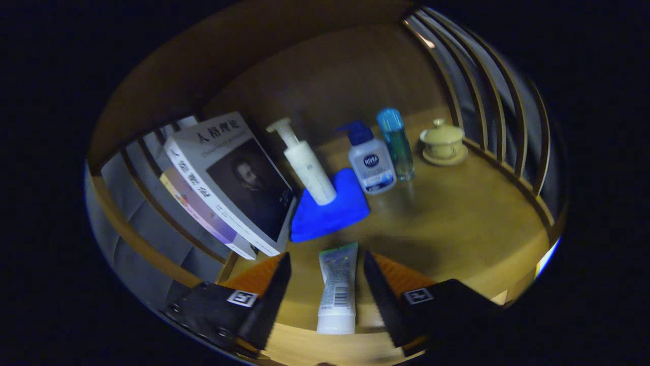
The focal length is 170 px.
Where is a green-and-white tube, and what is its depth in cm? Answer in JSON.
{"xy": [337, 290], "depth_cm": 14.9}
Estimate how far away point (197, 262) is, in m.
0.53
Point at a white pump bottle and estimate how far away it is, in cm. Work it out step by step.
Position in the image: (307, 163)
Edge pixels: (292, 169), (315, 154)
Apparent size = √((315 − 292)² + (169 − 154)²) = 27 px
Physical size ≈ 4.3 cm
Depth = focal length × physical size ÷ apparent size = 170 × 4.3 ÷ 27 = 27.1 cm
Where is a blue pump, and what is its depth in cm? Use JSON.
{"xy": [372, 163], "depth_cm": 22.8}
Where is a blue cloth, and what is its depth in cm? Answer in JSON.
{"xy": [330, 209], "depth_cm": 26.0}
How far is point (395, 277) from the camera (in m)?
0.09
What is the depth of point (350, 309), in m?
0.12
